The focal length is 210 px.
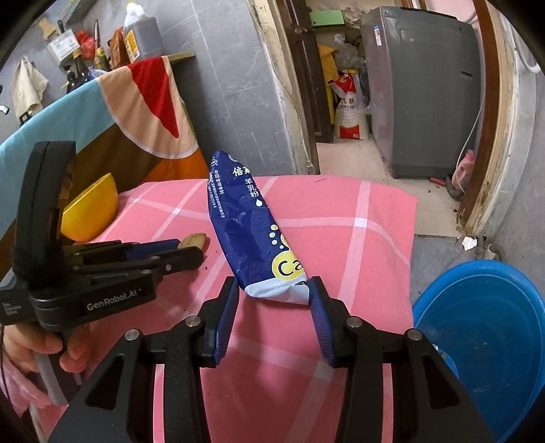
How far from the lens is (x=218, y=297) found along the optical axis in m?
0.10

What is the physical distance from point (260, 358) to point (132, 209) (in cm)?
28.3

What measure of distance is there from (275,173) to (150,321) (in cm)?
61.8

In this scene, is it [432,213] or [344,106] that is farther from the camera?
[344,106]

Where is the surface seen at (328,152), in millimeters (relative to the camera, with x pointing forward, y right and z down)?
(1247, 368, -481)

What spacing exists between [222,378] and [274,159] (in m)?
0.63

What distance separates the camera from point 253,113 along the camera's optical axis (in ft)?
1.79

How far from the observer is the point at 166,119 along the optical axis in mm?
403

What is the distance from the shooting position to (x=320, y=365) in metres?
0.09

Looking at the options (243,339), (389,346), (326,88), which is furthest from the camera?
(326,88)

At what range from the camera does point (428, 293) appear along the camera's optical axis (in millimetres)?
174

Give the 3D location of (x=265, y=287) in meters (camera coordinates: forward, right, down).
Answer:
(0.121, -0.003, 0.036)

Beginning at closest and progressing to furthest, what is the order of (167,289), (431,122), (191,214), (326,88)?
1. (167,289)
2. (191,214)
3. (431,122)
4. (326,88)

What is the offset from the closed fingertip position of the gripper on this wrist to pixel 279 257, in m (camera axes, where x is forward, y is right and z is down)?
(0.005, 0.005, -0.017)

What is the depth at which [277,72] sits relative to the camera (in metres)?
0.44

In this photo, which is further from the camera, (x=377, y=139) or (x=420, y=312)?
(x=377, y=139)

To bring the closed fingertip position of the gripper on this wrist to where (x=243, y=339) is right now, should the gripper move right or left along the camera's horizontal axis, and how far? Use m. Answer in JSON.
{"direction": "left", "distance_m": 0.018}

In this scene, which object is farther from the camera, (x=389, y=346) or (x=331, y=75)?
(x=331, y=75)

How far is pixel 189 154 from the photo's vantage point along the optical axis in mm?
479

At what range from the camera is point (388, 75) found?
601mm

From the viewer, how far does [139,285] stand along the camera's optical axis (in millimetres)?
100

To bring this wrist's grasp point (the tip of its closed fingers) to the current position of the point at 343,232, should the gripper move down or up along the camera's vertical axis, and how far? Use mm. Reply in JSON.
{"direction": "up", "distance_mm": 33}

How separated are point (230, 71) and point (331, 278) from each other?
0.59 m

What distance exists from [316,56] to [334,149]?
24.78 inches

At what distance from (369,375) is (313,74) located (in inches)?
55.22

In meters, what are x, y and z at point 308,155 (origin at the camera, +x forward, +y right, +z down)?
(0.625, 0.119, -0.224)

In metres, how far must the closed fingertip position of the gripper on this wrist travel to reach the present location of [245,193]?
0.07
